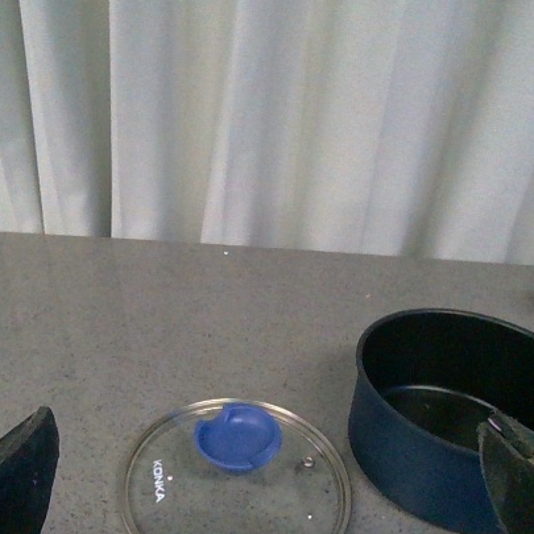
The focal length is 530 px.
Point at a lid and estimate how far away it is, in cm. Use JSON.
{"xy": [237, 489], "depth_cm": 38.3}
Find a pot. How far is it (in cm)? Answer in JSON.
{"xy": [441, 369], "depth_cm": 46.7}
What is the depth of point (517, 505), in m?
0.09
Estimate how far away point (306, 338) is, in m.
0.55
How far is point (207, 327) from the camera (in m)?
0.57
